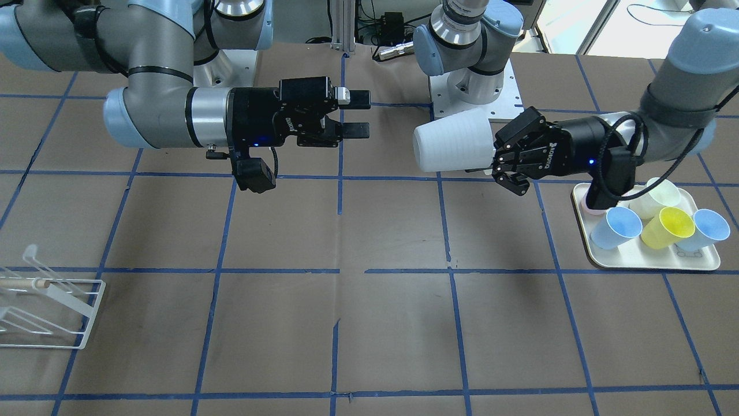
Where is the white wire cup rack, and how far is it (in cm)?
(38, 309), 78.1 cm
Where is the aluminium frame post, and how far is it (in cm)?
(342, 11), 109.0 cm
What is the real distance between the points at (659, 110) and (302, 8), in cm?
224.4
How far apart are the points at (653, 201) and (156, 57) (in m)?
0.987
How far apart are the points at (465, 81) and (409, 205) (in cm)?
39.3
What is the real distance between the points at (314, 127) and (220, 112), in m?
0.117
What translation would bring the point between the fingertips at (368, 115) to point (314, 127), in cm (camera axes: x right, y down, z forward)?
-7.0, 1.5, 0.6
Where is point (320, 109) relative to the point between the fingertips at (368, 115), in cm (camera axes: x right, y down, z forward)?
-5.6, 0.4, -4.9
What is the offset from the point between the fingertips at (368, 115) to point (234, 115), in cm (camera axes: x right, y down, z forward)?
-16.1, 0.9, -3.9
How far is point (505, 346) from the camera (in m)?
0.793
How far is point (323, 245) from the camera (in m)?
0.880
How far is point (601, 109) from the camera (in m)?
1.125
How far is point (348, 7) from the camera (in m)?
1.078
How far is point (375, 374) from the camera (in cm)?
75.5
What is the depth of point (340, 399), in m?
0.731
